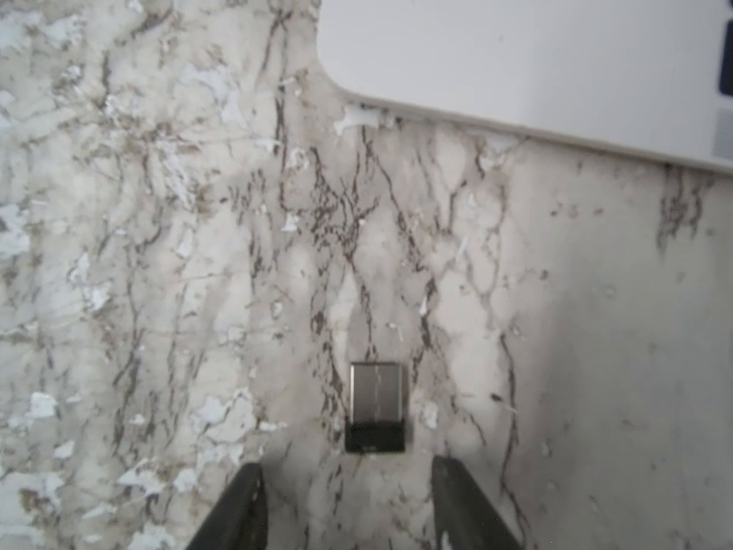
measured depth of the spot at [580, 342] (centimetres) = 10.7
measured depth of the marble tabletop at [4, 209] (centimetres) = 8.8
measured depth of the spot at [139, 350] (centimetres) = 9.4
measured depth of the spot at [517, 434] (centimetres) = 10.7
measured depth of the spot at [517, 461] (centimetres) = 10.7
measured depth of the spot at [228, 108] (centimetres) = 9.2
